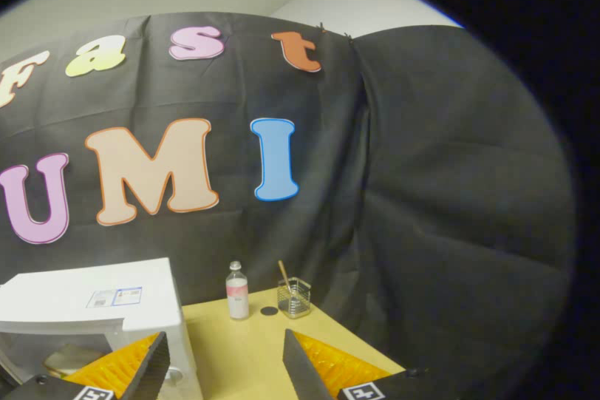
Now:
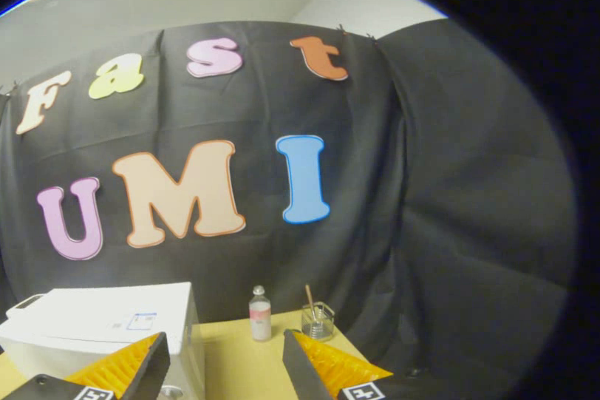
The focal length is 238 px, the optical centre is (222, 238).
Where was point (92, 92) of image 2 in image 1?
[69, 70]
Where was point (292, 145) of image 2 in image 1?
[266, 127]
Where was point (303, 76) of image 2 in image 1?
[280, 66]
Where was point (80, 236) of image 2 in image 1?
[44, 217]
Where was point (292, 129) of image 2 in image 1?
[267, 113]
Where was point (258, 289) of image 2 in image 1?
[234, 264]
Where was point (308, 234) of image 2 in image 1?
[278, 211]
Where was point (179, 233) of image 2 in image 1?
[152, 209]
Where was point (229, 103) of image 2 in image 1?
[207, 85]
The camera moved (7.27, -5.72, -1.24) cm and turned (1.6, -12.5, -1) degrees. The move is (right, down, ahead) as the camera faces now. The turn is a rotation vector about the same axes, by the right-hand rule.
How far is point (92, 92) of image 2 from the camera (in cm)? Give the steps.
Match in image 1: (69, 70)
Lens distortion: too large to triangulate
Estimated depth ≈ 59.2 cm
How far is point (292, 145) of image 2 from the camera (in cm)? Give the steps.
Match in image 1: (266, 127)
Lens distortion: too large to triangulate
Estimated depth ≈ 64.0 cm
